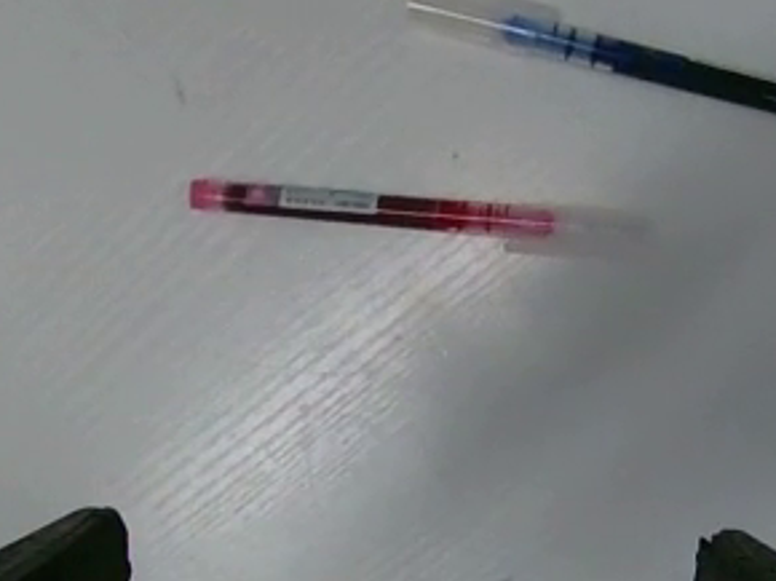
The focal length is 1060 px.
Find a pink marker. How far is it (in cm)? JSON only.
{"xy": [528, 226], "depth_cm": 31.6}
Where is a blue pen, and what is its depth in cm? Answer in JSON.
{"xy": [461, 12], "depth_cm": 31.2}
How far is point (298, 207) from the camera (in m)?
0.322
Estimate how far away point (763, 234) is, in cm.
31.3
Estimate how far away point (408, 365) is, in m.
0.329
